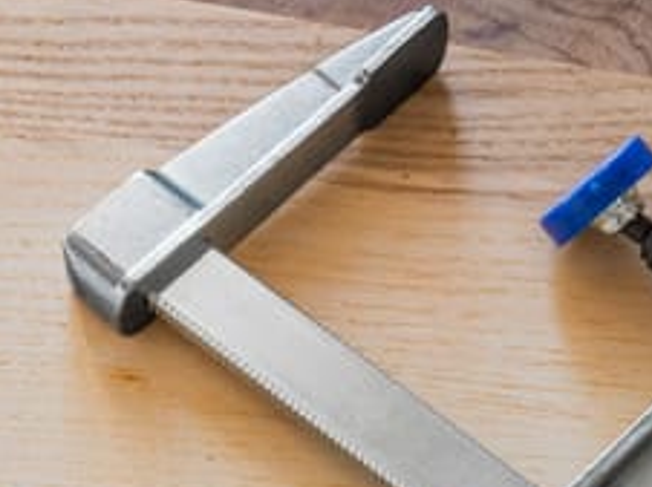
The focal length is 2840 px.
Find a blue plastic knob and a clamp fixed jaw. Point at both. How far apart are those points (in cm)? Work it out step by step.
Blue plastic knob: at (598, 191), depth ≈ 71.7 cm
Clamp fixed jaw: at (243, 171), depth ≈ 72.8 cm
Offset in the image plane ≈ 9.0 cm
Depth offset = 72.8 - 71.7 = 1.1 cm
Straight-line distance = sqrt(offset in the image plane^2 + depth offset^2) = sqrt(9.0^2 + 1.1^2) = 9.1 cm
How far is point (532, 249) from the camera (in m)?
0.736
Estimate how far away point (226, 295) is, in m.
0.706
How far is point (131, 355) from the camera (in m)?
0.719
